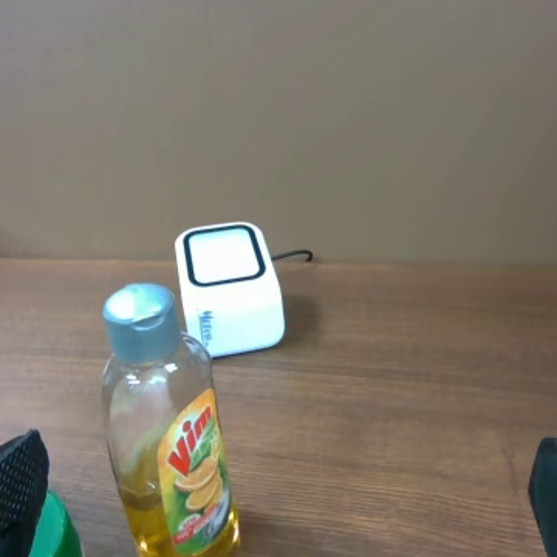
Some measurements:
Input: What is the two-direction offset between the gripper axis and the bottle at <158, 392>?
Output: 0.060 m left, then 0.072 m down.
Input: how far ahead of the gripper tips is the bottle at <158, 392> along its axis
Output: Approximately 0.114 m.
